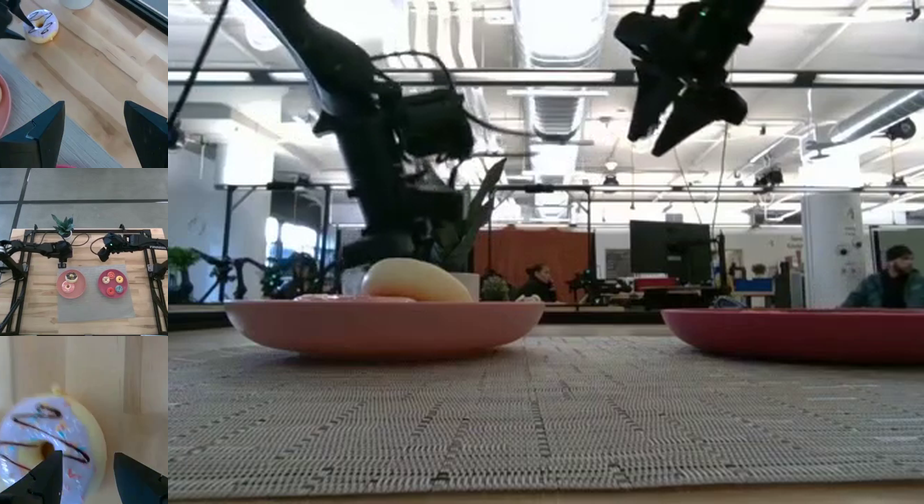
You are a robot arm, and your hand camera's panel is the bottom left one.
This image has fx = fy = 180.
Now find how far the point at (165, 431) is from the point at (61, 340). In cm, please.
11.3

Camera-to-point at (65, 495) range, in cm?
11.9

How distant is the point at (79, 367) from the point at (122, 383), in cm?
3.9

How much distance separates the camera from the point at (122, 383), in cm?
14.4

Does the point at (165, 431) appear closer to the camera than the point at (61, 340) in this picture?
Yes.

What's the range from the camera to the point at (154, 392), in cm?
13.6

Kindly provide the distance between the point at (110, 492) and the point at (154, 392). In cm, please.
8.5

